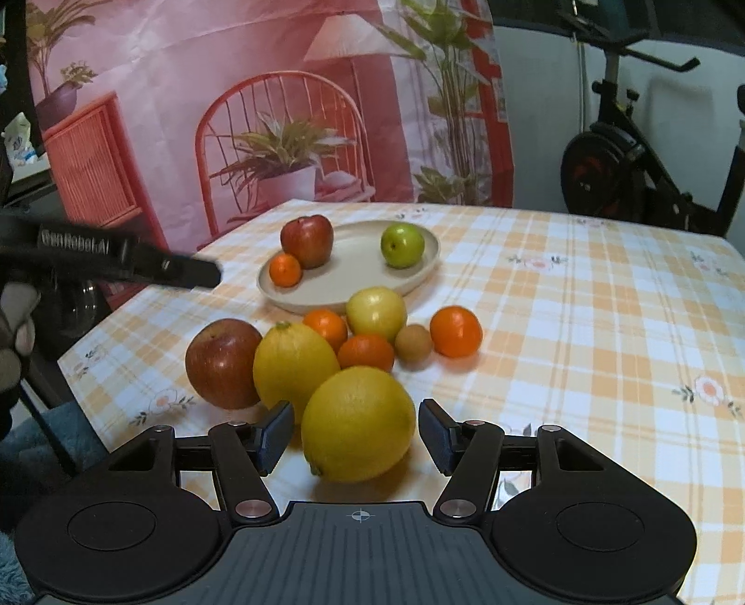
If I put my fingers on the left side of the small orange at (284,269), from the camera's view, are they between the small orange at (284,269) and the green apple at (403,244)?
no

Sweeping the kiwi closer to the small orange at (284,269): fingers go on which side of the kiwi, left or right, in the camera view?
right

To keep the part of the orange checked cloth at (581,335) in view, which half of the photo should you cover, the right or left?
left

